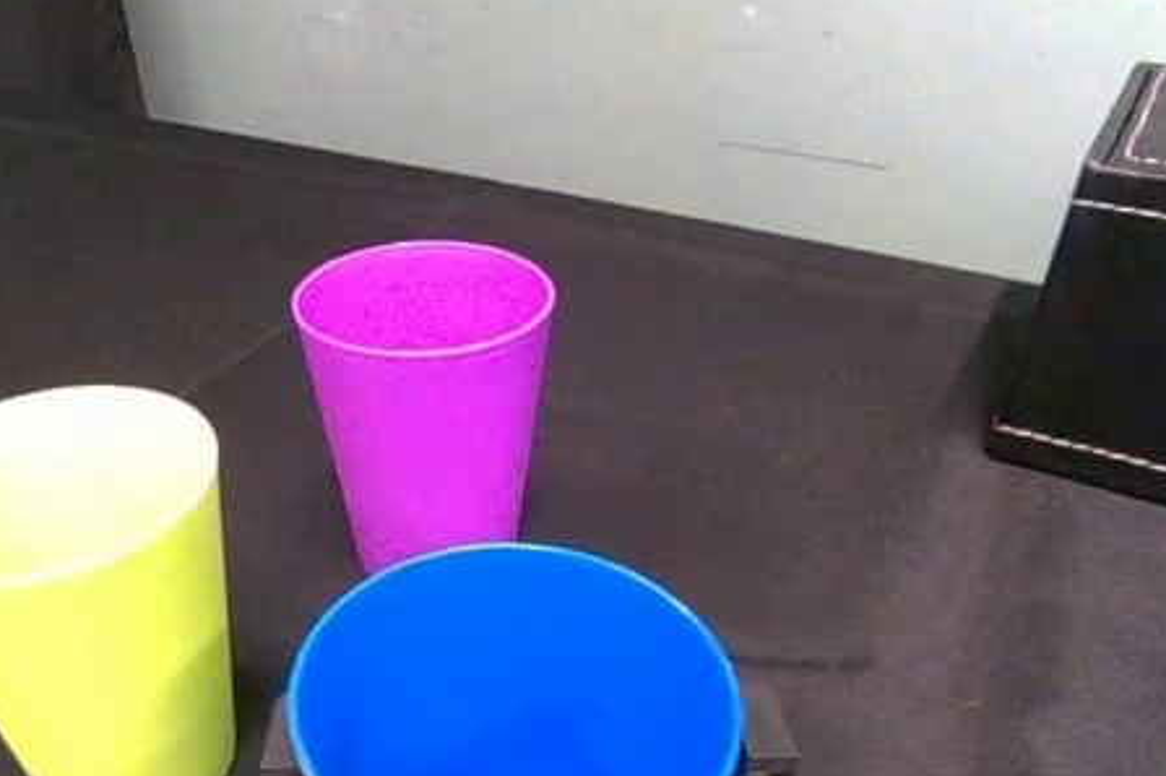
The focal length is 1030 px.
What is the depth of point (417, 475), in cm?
24.7
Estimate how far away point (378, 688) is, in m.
0.179
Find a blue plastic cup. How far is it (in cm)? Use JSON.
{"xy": [519, 717], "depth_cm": 19.1}
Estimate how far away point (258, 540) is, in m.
0.305
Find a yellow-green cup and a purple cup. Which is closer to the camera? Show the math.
Yellow-green cup: pixel (45, 529), depth ≈ 21.8 cm
Purple cup: pixel (404, 321), depth ≈ 28.3 cm
Comparison: 21.8 < 28.3
Closer: yellow-green cup
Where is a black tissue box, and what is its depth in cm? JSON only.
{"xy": [1143, 391], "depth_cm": 29.1}
